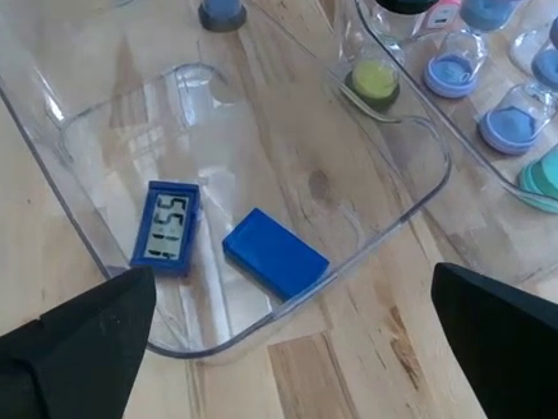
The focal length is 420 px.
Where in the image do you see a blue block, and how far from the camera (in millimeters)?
(275,249), 261 millimeters

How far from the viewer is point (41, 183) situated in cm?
29.5

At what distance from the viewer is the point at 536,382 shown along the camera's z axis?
74 mm

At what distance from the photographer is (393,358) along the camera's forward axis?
25.4cm

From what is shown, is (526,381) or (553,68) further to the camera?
(553,68)

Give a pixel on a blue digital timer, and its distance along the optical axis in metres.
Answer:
(170, 225), 0.267 metres

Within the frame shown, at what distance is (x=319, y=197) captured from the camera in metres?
0.305

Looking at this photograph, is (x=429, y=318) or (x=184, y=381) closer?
(x=184, y=381)

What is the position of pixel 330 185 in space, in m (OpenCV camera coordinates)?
(0.038, -0.018, 0.310)

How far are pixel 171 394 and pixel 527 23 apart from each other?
0.457m

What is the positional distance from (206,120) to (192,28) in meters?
0.113

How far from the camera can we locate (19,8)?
383mm

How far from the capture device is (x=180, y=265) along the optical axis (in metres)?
0.254

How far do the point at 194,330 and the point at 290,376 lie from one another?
0.210ft

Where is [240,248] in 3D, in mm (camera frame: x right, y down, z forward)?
(-24, 24, 260)

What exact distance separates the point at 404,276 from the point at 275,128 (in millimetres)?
150

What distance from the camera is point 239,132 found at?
32.9 cm

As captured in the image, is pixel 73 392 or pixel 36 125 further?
pixel 36 125

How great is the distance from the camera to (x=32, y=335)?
0.066 metres
